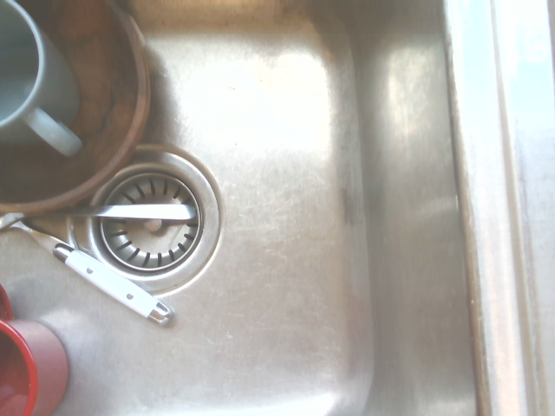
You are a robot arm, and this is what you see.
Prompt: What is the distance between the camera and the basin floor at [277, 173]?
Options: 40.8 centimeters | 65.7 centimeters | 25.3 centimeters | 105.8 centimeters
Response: 40.8 centimeters

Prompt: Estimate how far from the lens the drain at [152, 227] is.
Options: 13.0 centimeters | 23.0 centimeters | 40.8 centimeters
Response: 40.8 centimeters

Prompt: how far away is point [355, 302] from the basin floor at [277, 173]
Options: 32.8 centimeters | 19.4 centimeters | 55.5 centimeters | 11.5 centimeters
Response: 11.5 centimeters

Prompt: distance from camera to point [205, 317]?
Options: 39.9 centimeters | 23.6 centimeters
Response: 39.9 centimeters

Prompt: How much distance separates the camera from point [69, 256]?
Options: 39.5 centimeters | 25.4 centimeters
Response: 39.5 centimeters

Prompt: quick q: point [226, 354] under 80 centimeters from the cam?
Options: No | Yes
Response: Yes

